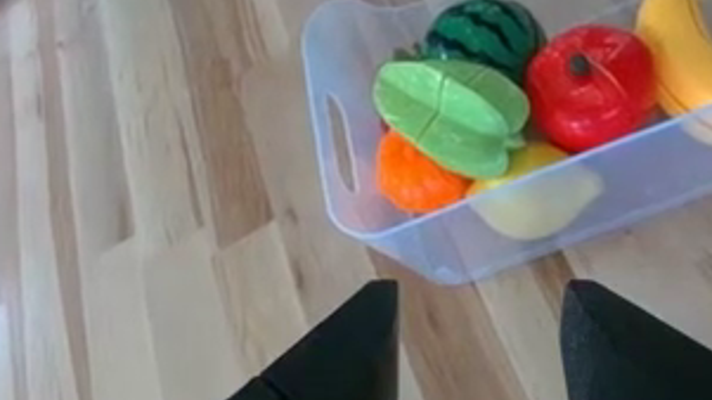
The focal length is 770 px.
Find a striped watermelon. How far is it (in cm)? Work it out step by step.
Location: (483, 29)
Endpoints: (437, 20), (540, 47)
Apparent span = √((540 − 437)² + (47 − 20)²) = 106 px
Actual span ≈ 5.0 cm
Distance = focal length × actual span / apparent span = 770 × 5.0 / 106 = 36.3 cm
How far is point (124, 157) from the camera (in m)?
0.498
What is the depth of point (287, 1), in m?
0.508
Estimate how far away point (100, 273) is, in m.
0.458
